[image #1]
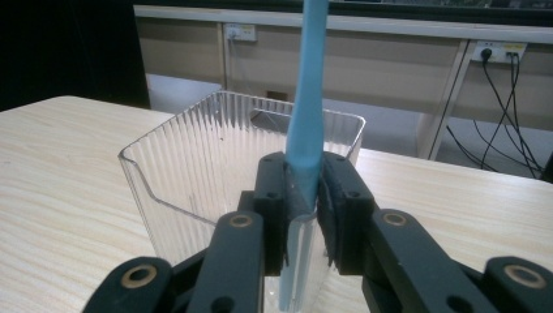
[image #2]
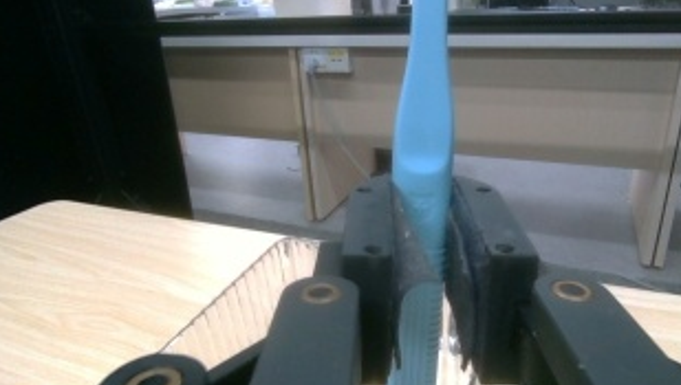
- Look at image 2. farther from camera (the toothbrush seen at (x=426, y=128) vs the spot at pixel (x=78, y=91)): The spot at pixel (x=78, y=91)
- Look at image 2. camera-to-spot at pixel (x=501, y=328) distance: 3 in
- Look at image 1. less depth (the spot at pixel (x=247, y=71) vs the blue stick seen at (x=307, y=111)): The blue stick seen at (x=307, y=111)
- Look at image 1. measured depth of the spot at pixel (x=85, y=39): 44 in
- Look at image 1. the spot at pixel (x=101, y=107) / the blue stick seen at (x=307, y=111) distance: 20 in
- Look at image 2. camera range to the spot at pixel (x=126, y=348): 14 in
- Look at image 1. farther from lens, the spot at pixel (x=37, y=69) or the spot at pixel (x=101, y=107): The spot at pixel (x=37, y=69)
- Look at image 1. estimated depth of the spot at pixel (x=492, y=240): 9 in
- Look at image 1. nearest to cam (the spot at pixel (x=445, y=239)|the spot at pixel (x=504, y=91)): The spot at pixel (x=445, y=239)
